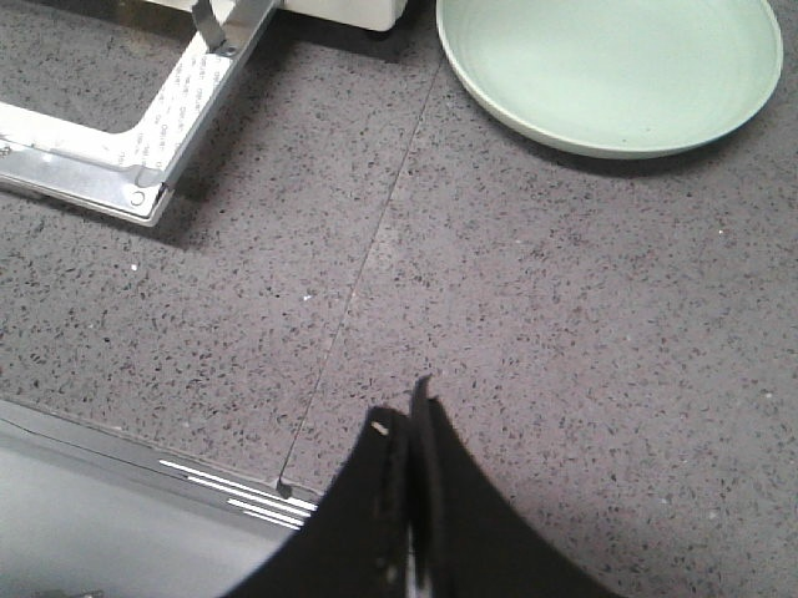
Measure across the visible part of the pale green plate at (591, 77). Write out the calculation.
Real span ≈ 17.6 cm
Edge pixels: (460, 79), (777, 79)
Span in the image = 777 - 460 = 317 px
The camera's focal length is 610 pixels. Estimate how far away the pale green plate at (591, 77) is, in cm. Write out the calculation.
Distance = focal length · real span / span in the image = 610 · 17.6 / 317 = 33.9 cm
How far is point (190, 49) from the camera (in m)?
0.328
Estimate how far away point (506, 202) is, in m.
0.330
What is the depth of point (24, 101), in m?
0.356
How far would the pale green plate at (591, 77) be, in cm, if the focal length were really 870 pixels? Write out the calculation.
Distance = focal length · real span / span in the image = 870 · 17.6 / 317 = 48.3 cm
